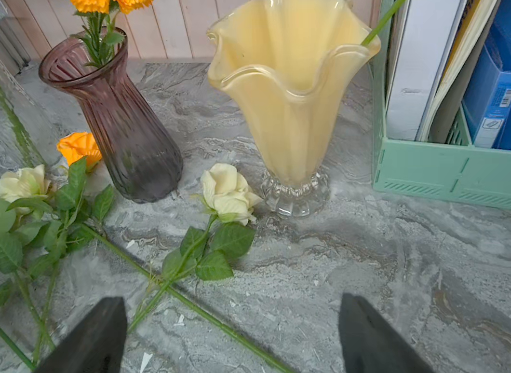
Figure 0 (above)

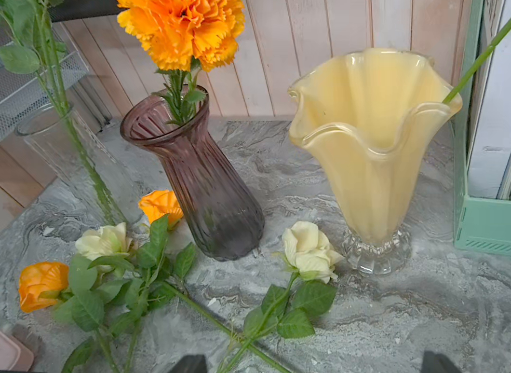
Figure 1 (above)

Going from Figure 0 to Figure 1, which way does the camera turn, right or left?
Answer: left
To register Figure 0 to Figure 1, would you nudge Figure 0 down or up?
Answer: down
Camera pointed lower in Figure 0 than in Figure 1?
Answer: yes
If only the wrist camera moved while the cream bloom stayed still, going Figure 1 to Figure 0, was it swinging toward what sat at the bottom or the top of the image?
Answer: the bottom
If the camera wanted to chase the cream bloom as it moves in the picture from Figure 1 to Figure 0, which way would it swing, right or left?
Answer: left
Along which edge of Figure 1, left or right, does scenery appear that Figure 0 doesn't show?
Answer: left
